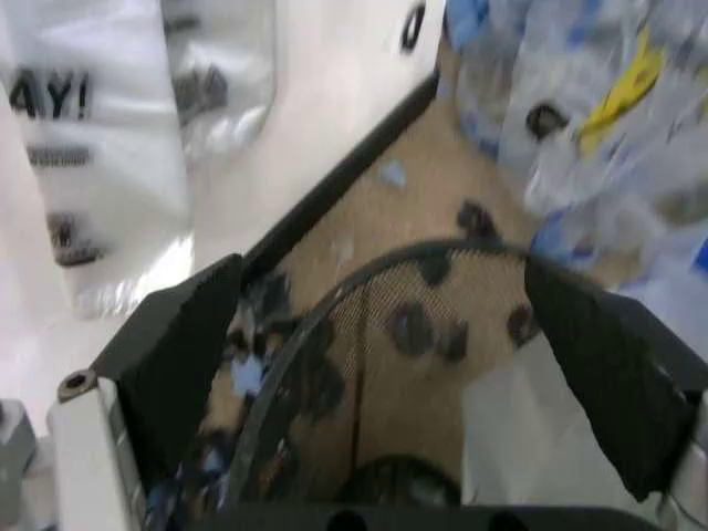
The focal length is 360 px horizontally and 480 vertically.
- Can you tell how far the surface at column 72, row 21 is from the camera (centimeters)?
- It's 17.6 cm away.
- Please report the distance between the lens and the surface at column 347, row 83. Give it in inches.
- It's 18.9 in away.
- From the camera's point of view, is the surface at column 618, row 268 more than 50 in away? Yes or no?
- no
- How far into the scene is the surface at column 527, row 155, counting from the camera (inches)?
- Somewhere near 22.0 in.
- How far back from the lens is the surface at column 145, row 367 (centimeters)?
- 7.5 cm, roughly.
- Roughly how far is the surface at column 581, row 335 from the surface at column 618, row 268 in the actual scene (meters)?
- About 0.554 m, straight-line.
